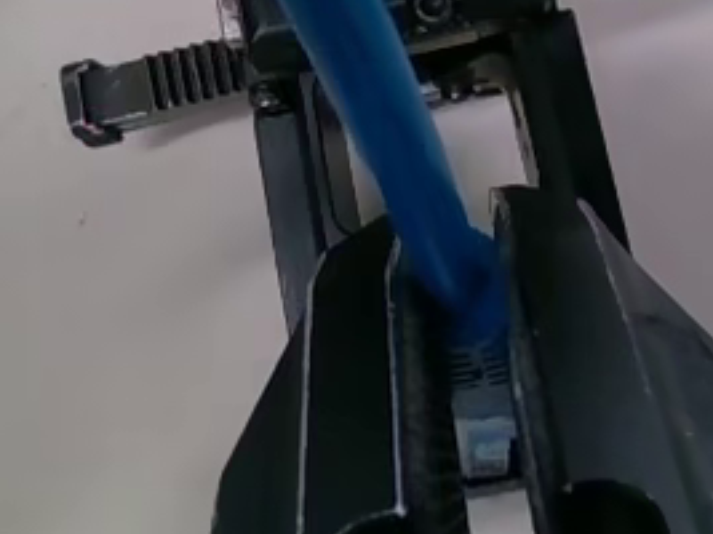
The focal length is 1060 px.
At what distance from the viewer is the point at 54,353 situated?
0.617 feet

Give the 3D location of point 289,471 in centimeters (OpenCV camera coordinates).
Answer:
(-0.4, 1.3, 7.0)

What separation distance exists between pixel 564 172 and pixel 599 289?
60 mm

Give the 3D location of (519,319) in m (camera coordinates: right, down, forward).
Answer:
(0.011, 0.004, 0.075)

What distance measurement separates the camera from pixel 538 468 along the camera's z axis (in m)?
0.07

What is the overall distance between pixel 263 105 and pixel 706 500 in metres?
0.10

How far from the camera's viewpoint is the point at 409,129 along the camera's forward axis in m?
0.07

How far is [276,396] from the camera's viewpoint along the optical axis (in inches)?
2.95

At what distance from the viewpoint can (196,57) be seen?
178 mm

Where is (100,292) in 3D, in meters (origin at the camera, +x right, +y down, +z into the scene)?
(-0.046, 0.004, 0.191)

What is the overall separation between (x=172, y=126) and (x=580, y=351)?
143 millimetres

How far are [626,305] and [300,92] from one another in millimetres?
81

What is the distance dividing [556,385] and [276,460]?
0.063ft

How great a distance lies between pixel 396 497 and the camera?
66 mm

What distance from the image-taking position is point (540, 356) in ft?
0.23

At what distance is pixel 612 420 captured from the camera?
67 millimetres

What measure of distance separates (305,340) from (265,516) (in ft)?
0.05

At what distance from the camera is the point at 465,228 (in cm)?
7.8

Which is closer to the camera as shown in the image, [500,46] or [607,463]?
[607,463]
